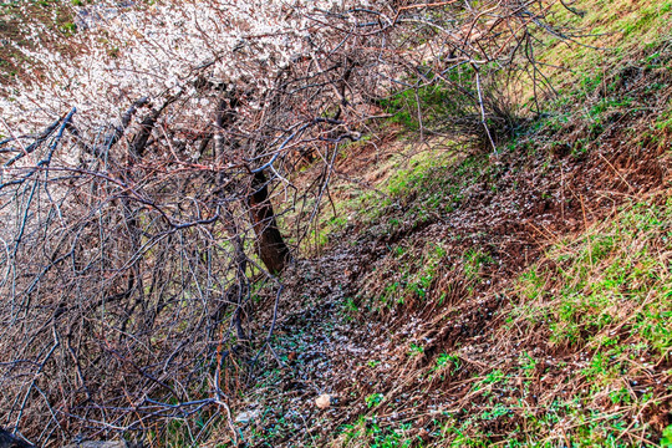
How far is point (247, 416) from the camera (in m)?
2.857
